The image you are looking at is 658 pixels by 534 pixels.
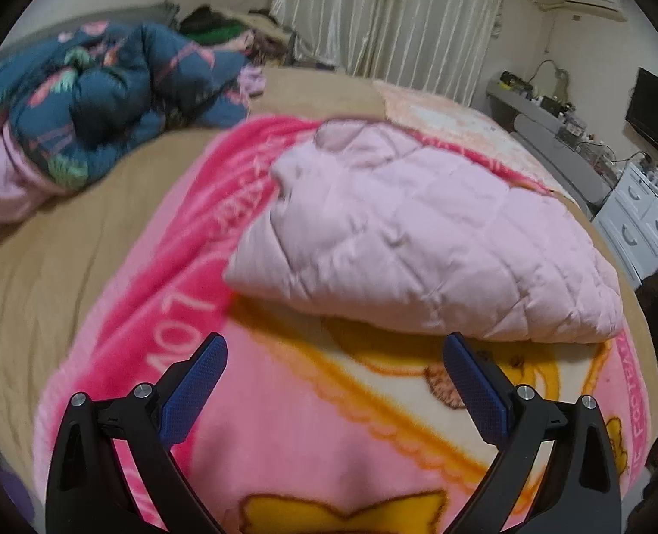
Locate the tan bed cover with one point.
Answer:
[75,269]

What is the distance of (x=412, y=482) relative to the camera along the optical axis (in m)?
0.157

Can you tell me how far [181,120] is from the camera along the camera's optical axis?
55.0 cm

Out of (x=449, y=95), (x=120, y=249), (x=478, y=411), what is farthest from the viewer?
(x=449, y=95)

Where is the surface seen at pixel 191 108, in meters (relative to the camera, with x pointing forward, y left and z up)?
(0.530, 0.357, 0.408)

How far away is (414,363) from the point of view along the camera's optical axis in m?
0.235

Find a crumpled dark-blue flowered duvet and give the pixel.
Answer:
[101,92]

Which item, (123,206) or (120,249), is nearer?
(120,249)

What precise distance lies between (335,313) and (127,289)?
22.8cm

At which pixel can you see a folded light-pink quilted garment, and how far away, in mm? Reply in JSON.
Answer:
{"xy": [419, 247], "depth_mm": 195}

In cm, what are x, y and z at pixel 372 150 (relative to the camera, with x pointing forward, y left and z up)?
(30.5, -5.4, 14.5)

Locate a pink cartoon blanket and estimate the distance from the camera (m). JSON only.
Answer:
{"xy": [316, 441], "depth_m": 0.181}

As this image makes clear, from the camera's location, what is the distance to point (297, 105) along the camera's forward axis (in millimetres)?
725

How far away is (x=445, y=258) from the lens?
0.633 feet

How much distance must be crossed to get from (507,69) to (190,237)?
10.501 feet

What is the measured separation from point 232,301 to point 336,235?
13.5 cm

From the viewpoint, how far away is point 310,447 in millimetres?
177

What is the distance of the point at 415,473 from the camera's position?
0.163 m

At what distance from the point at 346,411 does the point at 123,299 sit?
249 mm

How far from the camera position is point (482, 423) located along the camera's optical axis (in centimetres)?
6.6

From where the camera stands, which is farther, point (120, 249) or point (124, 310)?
point (120, 249)
